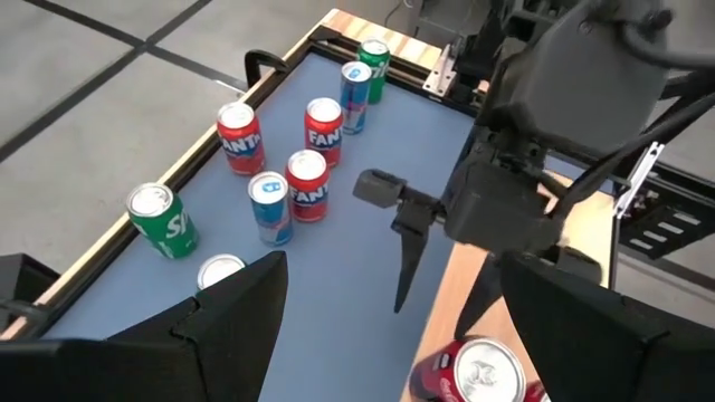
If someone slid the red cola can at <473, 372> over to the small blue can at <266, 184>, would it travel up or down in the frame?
up
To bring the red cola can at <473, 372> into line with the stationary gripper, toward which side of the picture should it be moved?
left
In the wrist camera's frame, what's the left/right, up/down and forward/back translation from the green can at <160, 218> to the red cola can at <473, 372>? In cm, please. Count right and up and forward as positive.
34.9, -11.4, -18.4
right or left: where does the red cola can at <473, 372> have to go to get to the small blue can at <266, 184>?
left
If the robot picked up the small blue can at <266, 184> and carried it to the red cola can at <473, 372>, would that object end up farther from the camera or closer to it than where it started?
closer
